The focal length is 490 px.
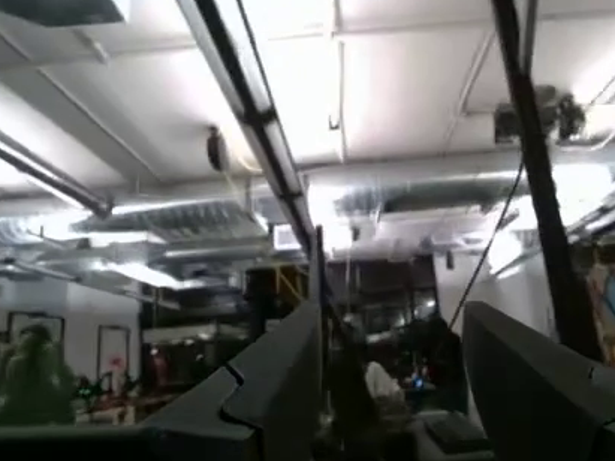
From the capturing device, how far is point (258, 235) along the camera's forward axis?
516.7 cm

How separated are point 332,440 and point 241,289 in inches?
203.12

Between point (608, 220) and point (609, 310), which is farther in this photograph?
point (608, 220)

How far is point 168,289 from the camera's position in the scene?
5752mm

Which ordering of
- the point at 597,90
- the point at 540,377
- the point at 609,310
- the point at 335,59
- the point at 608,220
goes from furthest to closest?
the point at 608,220 → the point at 609,310 → the point at 597,90 → the point at 335,59 → the point at 540,377

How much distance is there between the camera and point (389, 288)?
538.9 cm

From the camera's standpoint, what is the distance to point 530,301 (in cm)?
492.9

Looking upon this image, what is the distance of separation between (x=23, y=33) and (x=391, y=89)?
7.602ft

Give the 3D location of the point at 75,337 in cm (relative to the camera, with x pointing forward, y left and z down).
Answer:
(536.6, 247.8, 115.1)

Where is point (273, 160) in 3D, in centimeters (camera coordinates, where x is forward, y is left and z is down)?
(291.4, 19.8, -41.3)

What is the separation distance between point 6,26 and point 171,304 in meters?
3.478

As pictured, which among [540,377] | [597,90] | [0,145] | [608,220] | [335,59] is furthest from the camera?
[608,220]

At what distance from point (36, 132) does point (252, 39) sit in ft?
8.386

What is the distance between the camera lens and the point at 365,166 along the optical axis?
172.87 inches

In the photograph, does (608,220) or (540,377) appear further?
(608,220)

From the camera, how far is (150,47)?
302.2cm

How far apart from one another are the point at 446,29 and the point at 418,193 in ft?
5.966

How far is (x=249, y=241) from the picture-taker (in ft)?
17.961

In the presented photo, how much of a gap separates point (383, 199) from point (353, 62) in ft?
5.498

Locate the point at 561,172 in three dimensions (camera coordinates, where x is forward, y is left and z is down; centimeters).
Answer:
(419.4, -229.4, -51.9)

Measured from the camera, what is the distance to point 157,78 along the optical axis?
329.0 centimetres

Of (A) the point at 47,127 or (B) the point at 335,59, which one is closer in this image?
(B) the point at 335,59

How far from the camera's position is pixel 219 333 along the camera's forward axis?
5631 millimetres
